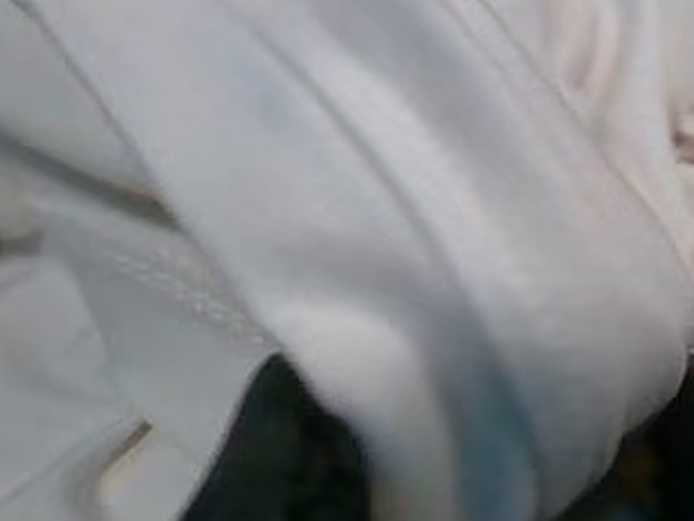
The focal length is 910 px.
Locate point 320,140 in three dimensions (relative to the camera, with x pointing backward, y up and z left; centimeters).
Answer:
(-8.1, 1.0, 0.2)

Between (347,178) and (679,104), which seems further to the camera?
(679,104)

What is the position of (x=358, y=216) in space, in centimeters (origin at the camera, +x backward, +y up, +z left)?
(-7.7, 0.4, -0.1)

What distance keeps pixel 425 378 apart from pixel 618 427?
0.057 ft

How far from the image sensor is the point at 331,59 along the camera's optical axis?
86 mm

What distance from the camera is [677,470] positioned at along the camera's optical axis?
0.07 m

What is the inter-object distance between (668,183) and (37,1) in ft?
0.26

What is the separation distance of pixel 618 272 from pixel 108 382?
3.15 inches

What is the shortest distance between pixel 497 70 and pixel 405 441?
37mm

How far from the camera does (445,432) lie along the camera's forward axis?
71 millimetres

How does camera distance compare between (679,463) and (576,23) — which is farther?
(576,23)

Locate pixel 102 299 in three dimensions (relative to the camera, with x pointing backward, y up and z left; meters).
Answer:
(-0.136, -0.006, 0.035)

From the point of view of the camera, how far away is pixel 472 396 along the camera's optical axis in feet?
0.23

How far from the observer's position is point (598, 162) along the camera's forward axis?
86 mm

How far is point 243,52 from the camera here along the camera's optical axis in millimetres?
89

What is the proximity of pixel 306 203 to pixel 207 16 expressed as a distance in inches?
1.00

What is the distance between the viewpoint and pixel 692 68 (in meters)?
0.13

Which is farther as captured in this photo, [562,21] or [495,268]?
[562,21]

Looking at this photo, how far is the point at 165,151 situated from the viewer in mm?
86

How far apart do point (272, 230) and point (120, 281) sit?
58mm

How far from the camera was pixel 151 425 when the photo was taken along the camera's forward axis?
119mm
